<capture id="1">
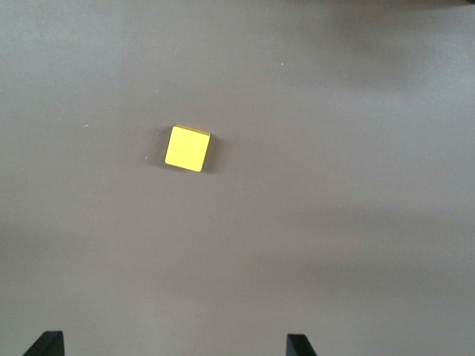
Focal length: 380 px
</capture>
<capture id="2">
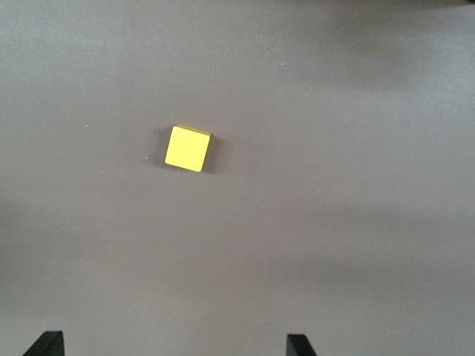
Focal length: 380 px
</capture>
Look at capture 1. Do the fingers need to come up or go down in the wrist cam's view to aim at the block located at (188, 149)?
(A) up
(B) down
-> A
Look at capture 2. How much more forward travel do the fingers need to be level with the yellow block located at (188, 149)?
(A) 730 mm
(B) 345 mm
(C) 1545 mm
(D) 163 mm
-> B
